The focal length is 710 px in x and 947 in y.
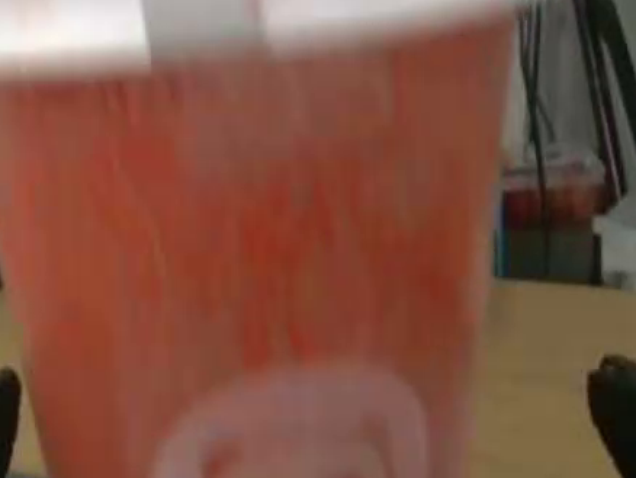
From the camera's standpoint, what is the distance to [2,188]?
8.1 cm

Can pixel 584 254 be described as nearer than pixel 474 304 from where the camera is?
No

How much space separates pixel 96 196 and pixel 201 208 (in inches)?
0.45

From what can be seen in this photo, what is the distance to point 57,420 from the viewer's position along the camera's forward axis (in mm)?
90

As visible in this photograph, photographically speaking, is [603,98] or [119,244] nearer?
[119,244]

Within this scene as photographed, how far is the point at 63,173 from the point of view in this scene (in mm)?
73

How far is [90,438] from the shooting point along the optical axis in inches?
3.41

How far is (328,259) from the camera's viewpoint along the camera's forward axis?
0.076 m

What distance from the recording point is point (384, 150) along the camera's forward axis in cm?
7.4

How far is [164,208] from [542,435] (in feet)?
1.020

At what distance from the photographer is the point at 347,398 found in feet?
0.272

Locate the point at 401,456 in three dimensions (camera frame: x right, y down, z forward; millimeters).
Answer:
(10, 21, 90)

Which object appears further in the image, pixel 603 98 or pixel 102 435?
pixel 603 98

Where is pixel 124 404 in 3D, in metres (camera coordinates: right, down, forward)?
(-0.023, 0.015, 0.082)

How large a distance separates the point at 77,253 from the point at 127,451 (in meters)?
0.020

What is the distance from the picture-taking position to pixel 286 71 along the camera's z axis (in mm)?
68

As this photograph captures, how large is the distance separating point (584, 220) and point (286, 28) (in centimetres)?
100.5

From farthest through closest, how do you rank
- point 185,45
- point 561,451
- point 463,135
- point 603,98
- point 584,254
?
point 603,98 → point 584,254 → point 561,451 → point 463,135 → point 185,45

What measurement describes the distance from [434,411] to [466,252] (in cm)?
1.6

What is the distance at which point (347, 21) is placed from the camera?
6.4cm

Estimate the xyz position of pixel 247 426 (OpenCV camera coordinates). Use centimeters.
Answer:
(-0.8, 1.6, 8.1)

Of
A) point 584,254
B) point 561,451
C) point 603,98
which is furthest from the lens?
point 603,98

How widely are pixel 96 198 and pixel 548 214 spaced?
956 mm
